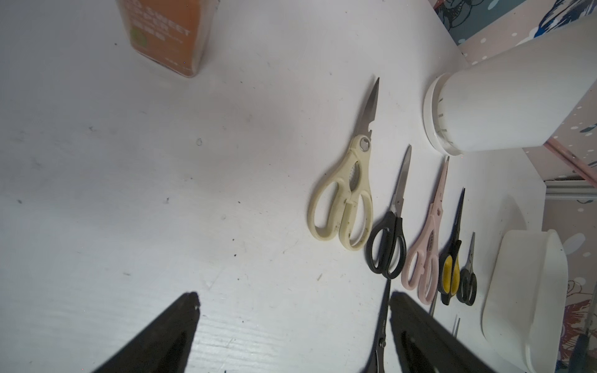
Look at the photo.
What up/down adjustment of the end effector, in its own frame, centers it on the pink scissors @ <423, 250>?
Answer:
down by 126 mm
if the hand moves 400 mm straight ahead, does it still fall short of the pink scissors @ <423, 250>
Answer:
no
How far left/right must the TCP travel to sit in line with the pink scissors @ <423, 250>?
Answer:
right by 182 mm
